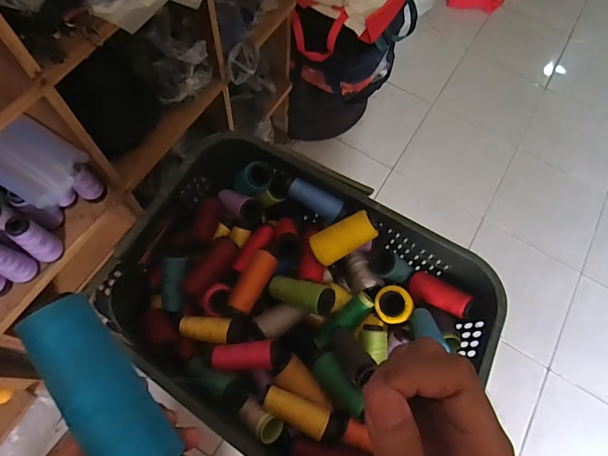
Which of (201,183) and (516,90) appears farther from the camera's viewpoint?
(516,90)

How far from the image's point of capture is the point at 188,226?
69.6 centimetres

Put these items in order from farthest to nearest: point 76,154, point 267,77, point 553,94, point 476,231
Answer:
1. point 553,94
2. point 476,231
3. point 267,77
4. point 76,154

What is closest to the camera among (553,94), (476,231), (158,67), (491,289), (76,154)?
(491,289)

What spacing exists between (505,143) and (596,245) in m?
0.518

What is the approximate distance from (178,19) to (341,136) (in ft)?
3.158

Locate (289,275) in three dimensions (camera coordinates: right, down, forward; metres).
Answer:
(-0.026, 0.083, 0.690)

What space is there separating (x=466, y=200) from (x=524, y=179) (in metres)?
0.230

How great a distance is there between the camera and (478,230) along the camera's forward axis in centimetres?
151.5

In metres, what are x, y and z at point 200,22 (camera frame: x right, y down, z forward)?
(-0.197, -0.390, 0.746)

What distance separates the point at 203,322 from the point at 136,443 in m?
0.431

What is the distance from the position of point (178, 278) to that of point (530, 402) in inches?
48.81

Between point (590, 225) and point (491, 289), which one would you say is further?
point (590, 225)

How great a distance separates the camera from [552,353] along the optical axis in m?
1.346

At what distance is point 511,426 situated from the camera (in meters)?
1.334

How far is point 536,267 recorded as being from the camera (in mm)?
1433

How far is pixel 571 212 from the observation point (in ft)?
4.792

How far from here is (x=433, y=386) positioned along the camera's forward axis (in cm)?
16.8

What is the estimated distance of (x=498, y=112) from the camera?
5.543ft

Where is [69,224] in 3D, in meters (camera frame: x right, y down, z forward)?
(-0.437, -0.007, 0.730)

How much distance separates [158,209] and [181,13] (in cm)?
39.0

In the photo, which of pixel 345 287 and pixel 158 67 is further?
pixel 158 67

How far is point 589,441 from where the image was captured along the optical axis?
4.056 feet
